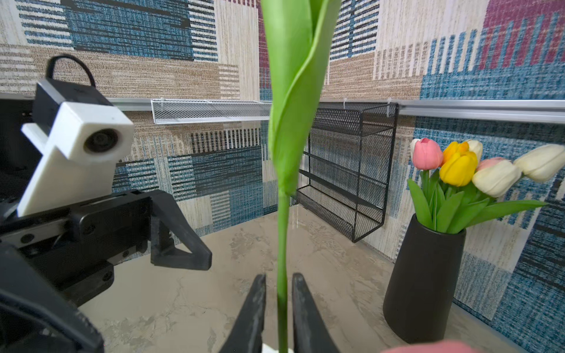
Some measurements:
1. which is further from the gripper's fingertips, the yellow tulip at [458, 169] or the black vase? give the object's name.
black vase
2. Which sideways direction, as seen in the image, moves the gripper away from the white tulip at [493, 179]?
left
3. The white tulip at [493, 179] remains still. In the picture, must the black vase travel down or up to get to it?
up
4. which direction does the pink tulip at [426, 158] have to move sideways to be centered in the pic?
left
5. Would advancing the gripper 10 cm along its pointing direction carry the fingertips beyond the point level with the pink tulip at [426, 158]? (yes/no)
no
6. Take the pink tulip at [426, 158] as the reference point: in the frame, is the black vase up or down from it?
down
